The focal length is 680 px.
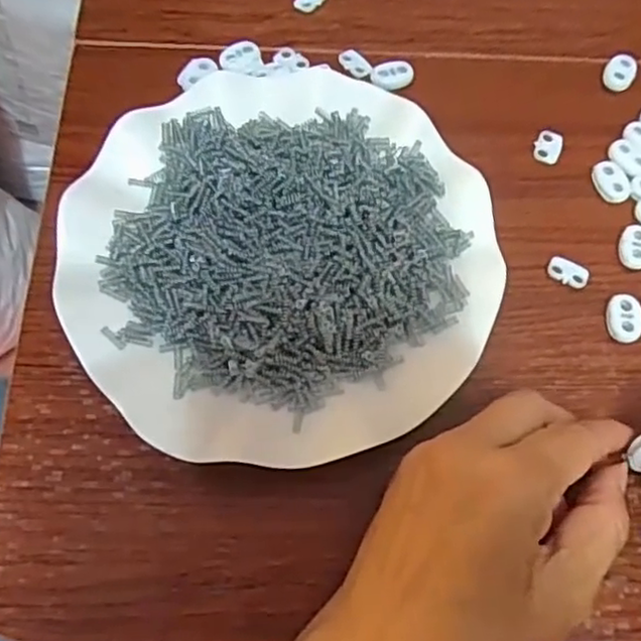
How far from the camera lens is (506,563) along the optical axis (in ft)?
0.696

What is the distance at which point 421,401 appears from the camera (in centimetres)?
27.0

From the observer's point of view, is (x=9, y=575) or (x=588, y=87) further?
(x=588, y=87)

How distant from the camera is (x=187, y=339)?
28.1cm

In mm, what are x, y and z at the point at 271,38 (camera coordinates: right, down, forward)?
(-27, -153, 367)

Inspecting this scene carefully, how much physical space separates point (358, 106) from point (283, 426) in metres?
0.160

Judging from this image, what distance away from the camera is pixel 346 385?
277 millimetres

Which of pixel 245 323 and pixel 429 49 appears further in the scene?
pixel 429 49

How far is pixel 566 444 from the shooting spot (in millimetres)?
234

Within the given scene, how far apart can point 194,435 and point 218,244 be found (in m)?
0.087

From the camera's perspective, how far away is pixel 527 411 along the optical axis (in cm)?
25.0

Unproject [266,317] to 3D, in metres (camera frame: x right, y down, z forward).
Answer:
(-0.023, -0.001, 0.285)

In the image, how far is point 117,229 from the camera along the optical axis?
0.295 meters

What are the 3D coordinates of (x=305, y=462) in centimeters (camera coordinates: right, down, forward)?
(-0.6, 5.4, 25.6)

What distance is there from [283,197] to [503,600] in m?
0.187

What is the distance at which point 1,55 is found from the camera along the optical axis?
27.59 inches

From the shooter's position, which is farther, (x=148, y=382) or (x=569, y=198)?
(x=569, y=198)

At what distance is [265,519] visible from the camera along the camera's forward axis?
0.888ft

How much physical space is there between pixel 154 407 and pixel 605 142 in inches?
10.22

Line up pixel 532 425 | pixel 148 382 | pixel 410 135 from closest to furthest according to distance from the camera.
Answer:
pixel 532 425
pixel 148 382
pixel 410 135

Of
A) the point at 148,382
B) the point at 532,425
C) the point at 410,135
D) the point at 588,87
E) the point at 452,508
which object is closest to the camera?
the point at 452,508

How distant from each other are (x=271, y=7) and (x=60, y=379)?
23.2cm

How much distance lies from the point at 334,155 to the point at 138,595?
205mm
